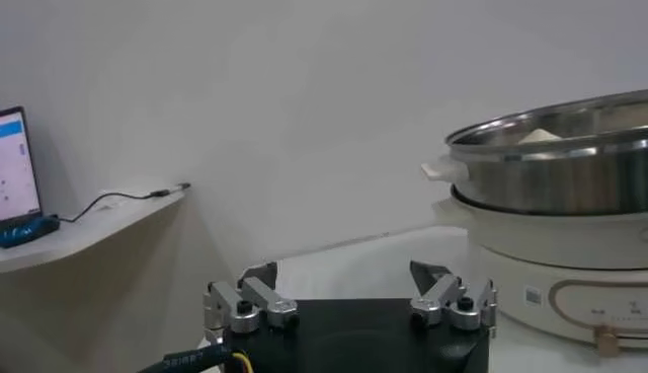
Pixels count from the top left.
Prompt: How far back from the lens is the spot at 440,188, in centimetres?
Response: 72.5cm

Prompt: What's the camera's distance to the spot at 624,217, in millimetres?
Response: 276mm

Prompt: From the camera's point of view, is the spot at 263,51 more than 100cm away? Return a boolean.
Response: false

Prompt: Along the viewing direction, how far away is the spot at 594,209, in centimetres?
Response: 28.9cm

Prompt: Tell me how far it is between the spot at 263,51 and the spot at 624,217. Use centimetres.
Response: 63.6cm

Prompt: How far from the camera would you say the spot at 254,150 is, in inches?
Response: 28.7in

